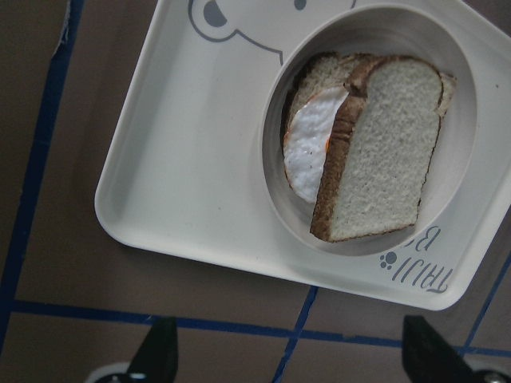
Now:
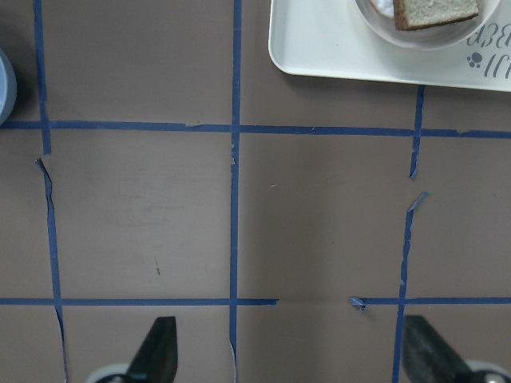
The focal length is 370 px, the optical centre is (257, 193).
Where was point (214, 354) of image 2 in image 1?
out of view
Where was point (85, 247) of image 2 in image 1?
out of view
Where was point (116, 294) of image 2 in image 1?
out of view
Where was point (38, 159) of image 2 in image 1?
out of view
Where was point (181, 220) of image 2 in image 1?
out of view
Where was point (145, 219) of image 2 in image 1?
out of view
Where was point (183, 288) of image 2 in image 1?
out of view
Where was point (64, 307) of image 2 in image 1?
out of view
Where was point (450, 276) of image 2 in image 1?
out of view
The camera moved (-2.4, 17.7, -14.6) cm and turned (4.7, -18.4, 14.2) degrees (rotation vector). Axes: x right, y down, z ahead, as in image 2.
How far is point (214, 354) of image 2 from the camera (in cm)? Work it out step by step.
Match in image 1: out of view, so can't triangulate
Depth by eye ≈ 53.0 cm
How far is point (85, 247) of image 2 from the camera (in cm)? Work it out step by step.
Match in image 1: out of view, so can't triangulate
Depth by eye ≈ 49.6 cm
